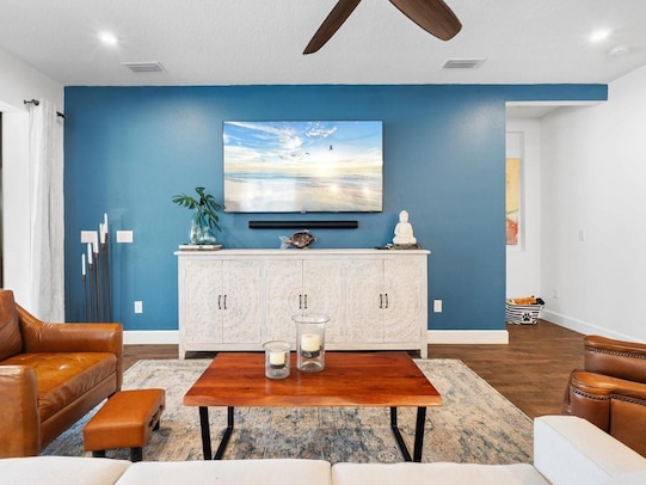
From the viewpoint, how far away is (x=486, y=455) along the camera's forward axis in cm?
192

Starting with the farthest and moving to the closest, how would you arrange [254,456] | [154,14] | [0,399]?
1. [154,14]
2. [254,456]
3. [0,399]

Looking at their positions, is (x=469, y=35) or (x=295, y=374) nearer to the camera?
(x=295, y=374)

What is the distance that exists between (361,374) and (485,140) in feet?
10.1

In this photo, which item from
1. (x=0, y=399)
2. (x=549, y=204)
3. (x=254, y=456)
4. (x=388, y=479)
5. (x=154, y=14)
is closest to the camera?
(x=388, y=479)

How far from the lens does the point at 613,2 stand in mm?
2522

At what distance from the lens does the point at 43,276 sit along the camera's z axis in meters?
3.29

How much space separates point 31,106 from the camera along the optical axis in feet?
10.8

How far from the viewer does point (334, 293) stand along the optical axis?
137 inches

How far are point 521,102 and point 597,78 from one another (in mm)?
723

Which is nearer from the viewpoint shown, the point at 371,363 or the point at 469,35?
the point at 371,363

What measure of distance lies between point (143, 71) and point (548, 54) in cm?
362

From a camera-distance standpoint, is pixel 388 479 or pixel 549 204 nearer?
pixel 388 479

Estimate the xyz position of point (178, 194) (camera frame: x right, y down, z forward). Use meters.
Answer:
(-1.52, -0.51, 3.85)

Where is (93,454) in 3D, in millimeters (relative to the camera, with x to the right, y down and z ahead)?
(-1083, 1000, 1731)

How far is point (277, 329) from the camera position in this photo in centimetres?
344

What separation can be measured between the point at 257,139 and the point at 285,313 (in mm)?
1793

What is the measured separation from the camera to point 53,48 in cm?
300

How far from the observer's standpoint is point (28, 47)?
9.74ft

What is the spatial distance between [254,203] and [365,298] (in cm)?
148

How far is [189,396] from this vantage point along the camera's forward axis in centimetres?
158

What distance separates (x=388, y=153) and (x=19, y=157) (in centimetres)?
352

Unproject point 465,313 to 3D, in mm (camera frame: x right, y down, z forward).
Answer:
(1480, 742, 3961)
